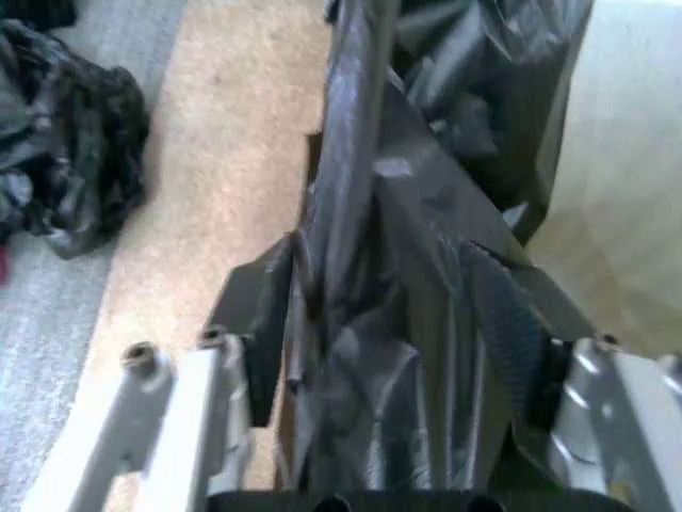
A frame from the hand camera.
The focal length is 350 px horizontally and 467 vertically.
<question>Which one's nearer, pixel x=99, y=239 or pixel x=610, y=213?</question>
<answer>pixel x=610, y=213</answer>
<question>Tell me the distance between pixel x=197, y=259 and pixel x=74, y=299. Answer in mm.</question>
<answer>around 243 millimetres</answer>
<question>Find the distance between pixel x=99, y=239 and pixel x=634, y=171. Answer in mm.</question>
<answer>around 680 millimetres</answer>
